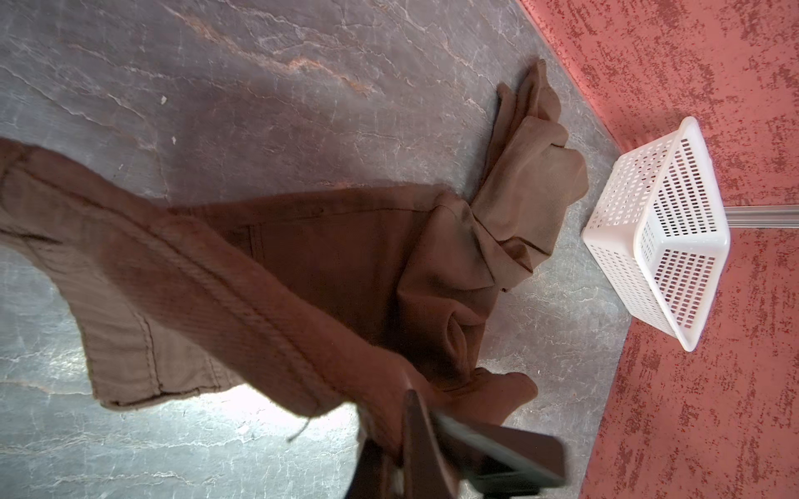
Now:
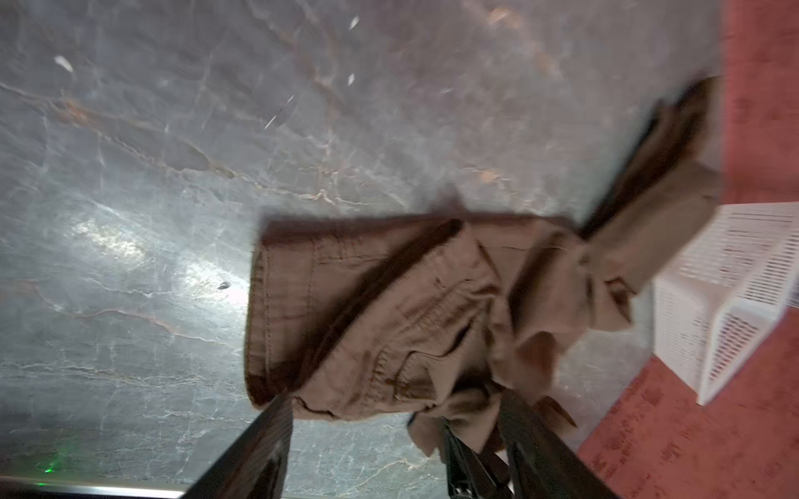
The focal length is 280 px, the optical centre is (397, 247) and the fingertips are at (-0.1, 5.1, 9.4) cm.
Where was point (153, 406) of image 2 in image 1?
[40, 474]
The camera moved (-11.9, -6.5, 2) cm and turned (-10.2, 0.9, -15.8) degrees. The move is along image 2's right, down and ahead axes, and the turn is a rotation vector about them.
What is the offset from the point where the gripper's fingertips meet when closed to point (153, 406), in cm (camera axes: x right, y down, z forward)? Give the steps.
Same point in image 1: (40, 474)
Lens distortion: small
Without the rotation = (40, 474) rotated by (10.2, -0.9, 15.8) degrees = (22, 311)
Shift in x = 22 - 153 = -131 px
Pixels from centre = 22 - 397 = -375 px
Depth = (focal length * move right - pixels from centre * move ahead) / shift = (280 * (-11.9) - (-375) * 2) / (-131) = (-3332 - (-750)) / (-131) = -2582 / (-131) = 19.7 cm
Right of the camera ≈ -17.2 cm
Down from the camera ≈ 10.5 cm
Offset = (right, down, depth) - fingertips = (-17.2, 10.5, 19.7) - (-0.1, 5.1, 9.4) = (-17.1, 5.4, 10.3) cm
Between the fingers? no
